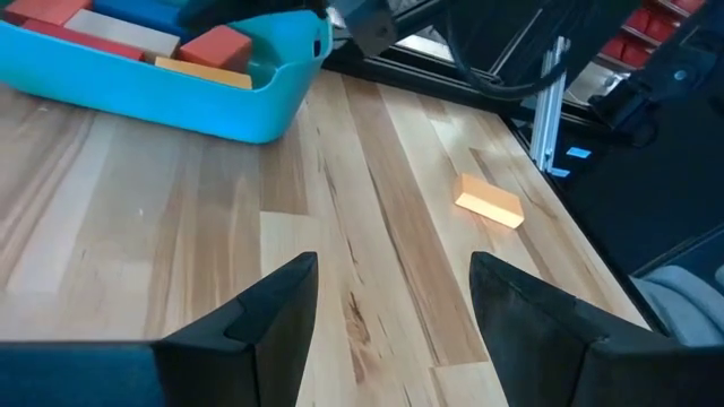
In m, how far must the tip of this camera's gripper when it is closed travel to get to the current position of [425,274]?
0.14

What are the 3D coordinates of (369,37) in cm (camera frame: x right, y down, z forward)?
(0.2, -7.7, 16.7)

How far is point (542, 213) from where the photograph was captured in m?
0.36

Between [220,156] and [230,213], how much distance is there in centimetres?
4.9

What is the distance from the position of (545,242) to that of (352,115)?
209mm

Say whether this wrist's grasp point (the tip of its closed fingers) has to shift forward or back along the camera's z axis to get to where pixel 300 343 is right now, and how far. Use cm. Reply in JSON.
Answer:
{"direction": "back", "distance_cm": 2.4}

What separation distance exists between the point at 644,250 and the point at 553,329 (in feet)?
2.46

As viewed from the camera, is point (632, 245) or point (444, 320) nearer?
point (444, 320)

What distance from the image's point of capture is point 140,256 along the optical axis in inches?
7.14

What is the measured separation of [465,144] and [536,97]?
15.6 cm

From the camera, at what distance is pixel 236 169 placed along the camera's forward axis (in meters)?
0.24

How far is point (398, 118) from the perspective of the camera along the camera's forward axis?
1.227 feet

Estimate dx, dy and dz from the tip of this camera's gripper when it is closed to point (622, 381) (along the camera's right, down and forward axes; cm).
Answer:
(2.8, 0.6, -5.7)

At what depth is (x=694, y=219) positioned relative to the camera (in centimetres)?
58.8

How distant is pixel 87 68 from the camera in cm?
20.1

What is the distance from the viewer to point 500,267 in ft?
0.31

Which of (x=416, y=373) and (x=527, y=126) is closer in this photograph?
(x=416, y=373)

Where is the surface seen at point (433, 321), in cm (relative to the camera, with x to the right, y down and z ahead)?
(4.2, 7.0, 22.3)

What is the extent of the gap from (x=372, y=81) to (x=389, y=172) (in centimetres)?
14.7

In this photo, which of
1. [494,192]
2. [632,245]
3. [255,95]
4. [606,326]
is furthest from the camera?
[632,245]

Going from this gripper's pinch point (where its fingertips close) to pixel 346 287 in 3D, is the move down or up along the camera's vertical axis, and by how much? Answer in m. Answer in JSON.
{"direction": "down", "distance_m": 0.028}

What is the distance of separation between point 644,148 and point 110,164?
2.290 ft

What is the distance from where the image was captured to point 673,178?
580 mm

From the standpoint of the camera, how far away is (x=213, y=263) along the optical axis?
0.634 feet

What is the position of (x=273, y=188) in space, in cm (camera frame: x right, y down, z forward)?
(-6.1, -1.2, 24.5)

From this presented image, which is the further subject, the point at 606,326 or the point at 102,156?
the point at 102,156

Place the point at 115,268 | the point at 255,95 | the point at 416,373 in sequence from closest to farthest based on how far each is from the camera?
the point at 115,268 < the point at 416,373 < the point at 255,95
